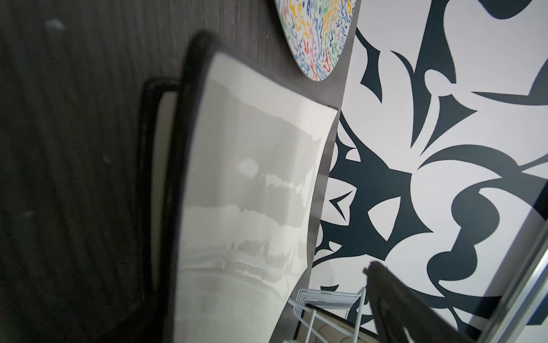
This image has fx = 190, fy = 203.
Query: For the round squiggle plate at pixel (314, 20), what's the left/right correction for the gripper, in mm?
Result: right by 35 mm
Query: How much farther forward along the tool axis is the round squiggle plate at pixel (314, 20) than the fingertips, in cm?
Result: 15.7 cm
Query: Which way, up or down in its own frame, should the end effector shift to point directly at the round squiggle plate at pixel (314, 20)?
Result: up
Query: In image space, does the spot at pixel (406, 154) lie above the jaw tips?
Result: yes
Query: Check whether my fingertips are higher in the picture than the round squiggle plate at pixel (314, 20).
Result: no
